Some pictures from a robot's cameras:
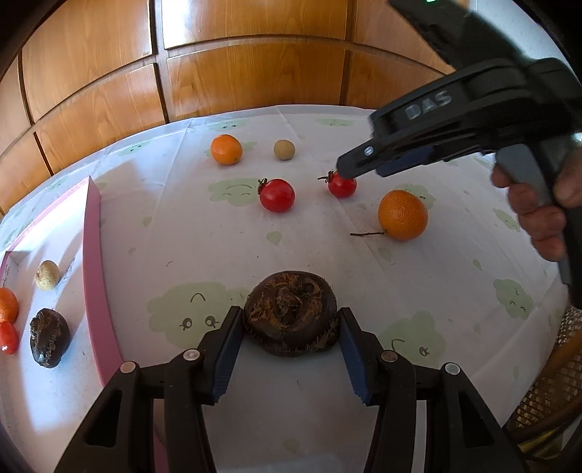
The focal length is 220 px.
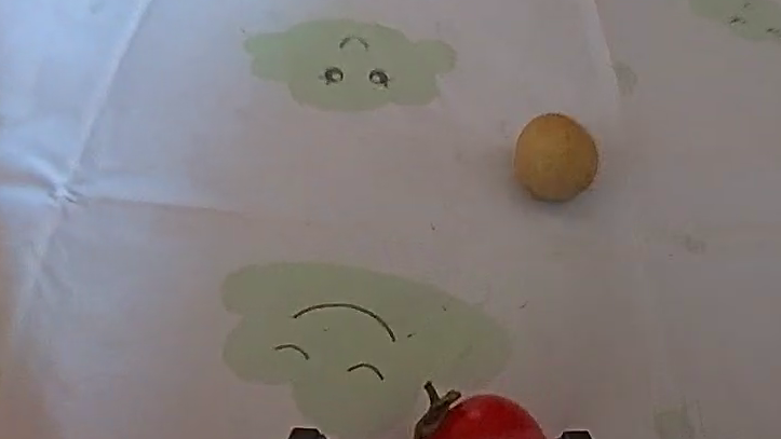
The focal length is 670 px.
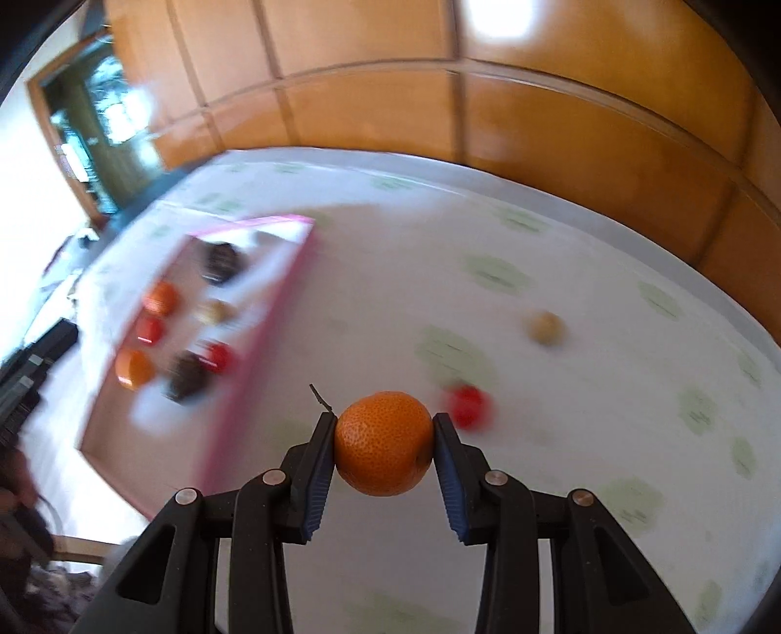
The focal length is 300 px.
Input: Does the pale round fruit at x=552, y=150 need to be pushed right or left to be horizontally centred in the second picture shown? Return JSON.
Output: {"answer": "left"}
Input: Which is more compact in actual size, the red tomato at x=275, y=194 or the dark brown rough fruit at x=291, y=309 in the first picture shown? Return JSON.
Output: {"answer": "red tomato"}
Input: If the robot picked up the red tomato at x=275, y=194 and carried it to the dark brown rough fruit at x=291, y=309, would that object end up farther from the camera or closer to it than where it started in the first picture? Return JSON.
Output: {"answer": "closer"}
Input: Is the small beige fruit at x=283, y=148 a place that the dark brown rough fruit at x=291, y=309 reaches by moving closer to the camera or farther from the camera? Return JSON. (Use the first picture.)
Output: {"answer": "farther"}
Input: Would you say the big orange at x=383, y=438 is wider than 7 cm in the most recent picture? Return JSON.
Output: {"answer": false}
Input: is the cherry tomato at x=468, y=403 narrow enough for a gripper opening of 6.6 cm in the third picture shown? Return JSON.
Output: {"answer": true}
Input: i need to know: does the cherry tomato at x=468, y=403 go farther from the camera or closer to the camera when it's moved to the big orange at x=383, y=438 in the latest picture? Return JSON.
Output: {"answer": "closer"}
